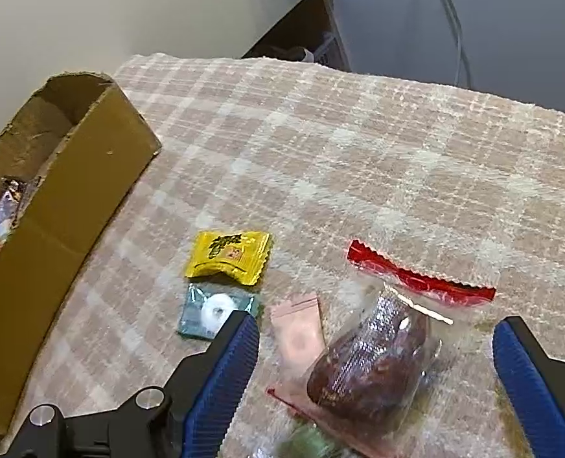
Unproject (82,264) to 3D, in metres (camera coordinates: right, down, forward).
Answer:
(-0.137, 0.024, 0.246)

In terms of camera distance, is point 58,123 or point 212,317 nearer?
point 212,317

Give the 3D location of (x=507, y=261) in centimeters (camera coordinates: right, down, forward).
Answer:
(9.0, 1.4, 14.3)

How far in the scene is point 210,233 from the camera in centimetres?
21.1

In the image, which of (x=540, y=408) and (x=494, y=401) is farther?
(x=494, y=401)

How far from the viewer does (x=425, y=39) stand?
611 mm

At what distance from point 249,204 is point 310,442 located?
124 mm

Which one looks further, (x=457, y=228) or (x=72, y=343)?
(x=72, y=343)

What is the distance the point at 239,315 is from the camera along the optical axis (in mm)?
111

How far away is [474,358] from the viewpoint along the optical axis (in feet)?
0.43

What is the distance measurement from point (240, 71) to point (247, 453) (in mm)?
250

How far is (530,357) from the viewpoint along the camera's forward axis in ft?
0.26

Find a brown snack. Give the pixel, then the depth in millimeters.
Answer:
[376,365], 117 millimeters

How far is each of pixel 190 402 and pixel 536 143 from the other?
18.4cm

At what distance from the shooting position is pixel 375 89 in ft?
0.73

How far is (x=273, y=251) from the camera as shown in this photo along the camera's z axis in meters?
0.19

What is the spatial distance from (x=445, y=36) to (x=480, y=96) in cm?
49.0

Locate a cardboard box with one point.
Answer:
(26, 255)

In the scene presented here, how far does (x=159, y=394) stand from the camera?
79 mm
